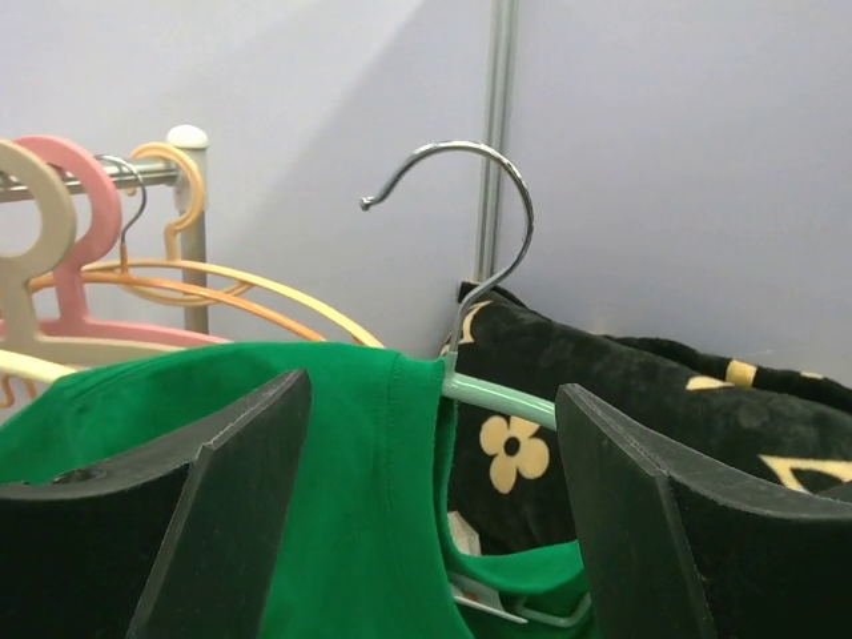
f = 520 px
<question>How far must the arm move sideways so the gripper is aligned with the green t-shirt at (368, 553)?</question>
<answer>From here, 0.9 inches to the left.</answer>
